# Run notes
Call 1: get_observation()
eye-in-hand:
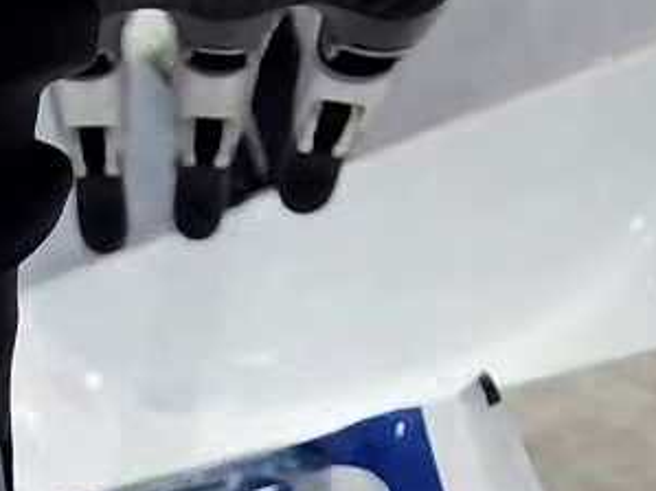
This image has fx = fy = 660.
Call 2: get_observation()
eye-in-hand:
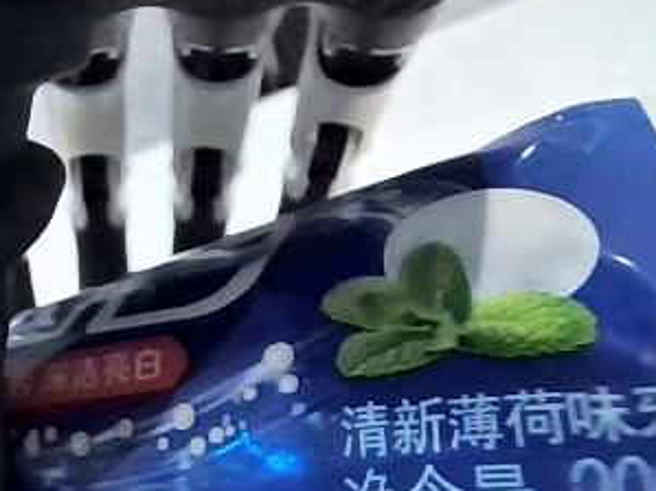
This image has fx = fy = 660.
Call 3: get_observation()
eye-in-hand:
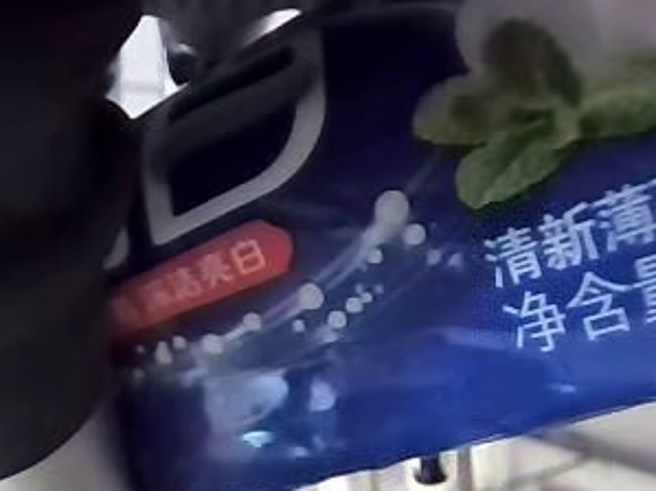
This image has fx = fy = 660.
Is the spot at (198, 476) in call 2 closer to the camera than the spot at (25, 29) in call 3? No
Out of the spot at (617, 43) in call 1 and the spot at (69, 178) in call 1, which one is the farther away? The spot at (617, 43) in call 1
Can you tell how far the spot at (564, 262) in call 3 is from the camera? ~7.0 cm
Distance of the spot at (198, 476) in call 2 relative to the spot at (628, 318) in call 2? ~5.3 cm
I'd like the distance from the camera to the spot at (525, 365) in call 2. ~8.1 cm
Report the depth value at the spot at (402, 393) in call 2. ~8.1 cm
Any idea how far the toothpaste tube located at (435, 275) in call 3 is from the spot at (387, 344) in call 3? ~0.9 cm
